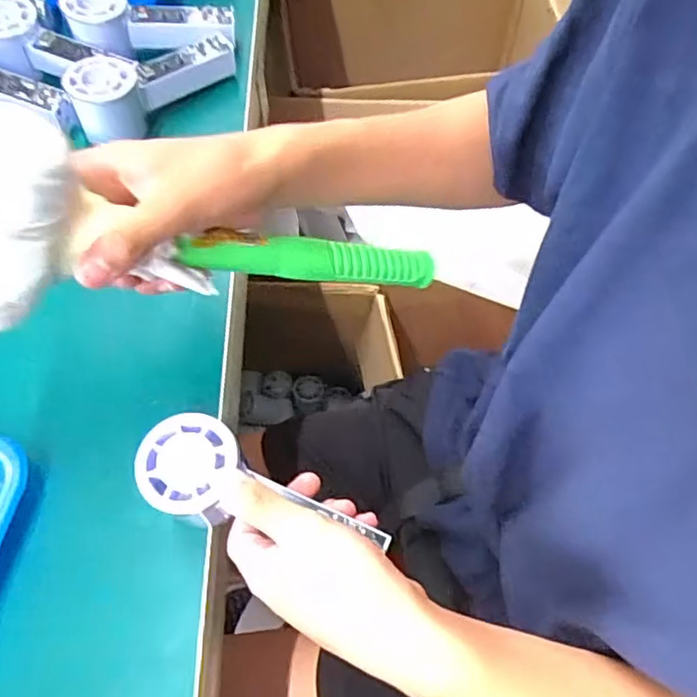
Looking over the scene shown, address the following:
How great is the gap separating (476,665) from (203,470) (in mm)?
174

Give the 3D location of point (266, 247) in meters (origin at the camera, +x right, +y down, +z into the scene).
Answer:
(-0.052, -0.065, 0.382)

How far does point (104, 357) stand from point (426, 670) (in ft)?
0.979

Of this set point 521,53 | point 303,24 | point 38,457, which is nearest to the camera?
point 38,457

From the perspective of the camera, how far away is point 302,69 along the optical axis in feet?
4.658

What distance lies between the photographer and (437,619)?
289 millimetres

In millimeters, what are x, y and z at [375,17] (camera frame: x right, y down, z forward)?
(60, -743, 1328)

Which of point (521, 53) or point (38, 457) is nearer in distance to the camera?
point (38, 457)

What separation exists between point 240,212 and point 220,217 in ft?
0.060

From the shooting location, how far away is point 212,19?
1.835ft

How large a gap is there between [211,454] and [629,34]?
0.303 metres

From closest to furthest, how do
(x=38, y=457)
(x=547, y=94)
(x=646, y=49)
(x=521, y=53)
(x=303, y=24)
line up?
(x=646, y=49) → (x=547, y=94) → (x=38, y=457) → (x=303, y=24) → (x=521, y=53)

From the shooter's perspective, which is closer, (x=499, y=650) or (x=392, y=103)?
(x=499, y=650)

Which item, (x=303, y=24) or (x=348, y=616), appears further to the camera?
(x=303, y=24)

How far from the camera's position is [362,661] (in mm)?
295

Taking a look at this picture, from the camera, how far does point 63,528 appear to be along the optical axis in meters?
0.380

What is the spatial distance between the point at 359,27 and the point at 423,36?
16.6 cm

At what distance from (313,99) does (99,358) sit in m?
0.719

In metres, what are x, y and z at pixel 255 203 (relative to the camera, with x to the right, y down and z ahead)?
(-0.054, -0.085, 0.349)

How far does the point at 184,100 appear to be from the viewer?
1.794 feet

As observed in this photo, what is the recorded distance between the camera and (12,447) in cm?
38.6

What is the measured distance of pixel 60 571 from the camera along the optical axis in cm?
37.3

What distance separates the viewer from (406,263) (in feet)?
1.518
